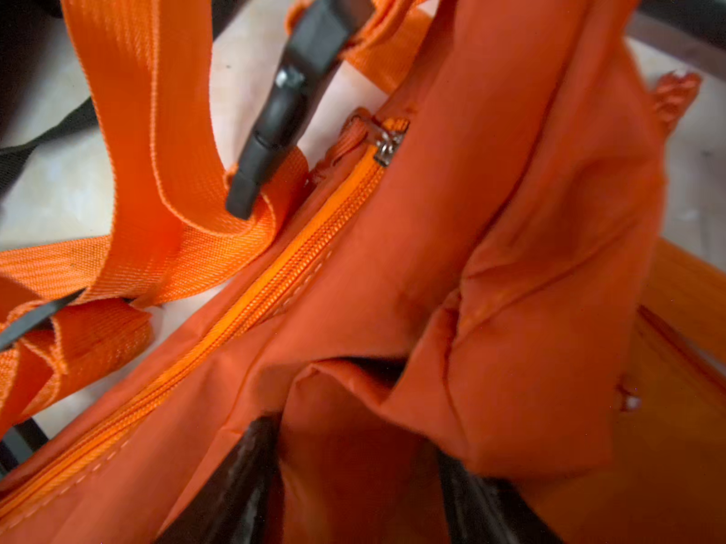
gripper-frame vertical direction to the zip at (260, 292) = up
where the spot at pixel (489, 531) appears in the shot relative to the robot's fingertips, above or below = below
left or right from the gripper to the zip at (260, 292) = left
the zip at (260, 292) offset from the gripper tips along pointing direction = 3.9 centimeters
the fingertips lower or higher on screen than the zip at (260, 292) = lower
